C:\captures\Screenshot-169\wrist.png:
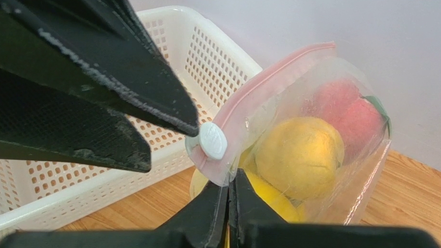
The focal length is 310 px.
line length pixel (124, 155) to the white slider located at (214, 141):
0.033 meters
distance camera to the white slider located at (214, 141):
0.120 meters
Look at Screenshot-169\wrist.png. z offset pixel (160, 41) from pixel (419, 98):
0.110 meters
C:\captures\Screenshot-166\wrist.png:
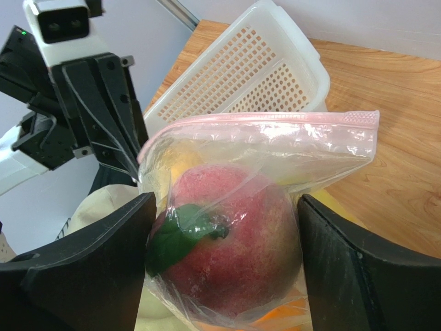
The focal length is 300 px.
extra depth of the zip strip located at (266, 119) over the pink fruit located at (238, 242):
0.026 meters
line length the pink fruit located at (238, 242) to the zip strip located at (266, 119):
0.059 meters
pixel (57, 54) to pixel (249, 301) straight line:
0.247 meters
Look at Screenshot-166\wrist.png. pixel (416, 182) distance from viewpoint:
0.326 meters
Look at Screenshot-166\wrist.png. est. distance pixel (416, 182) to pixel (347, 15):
0.234 meters
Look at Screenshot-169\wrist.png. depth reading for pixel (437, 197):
0.410 meters
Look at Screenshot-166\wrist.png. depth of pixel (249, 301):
0.115 meters
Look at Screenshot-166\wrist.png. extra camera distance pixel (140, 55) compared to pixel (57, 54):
0.592 meters
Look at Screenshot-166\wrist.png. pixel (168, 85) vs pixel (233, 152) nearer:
Pixel (233, 152)
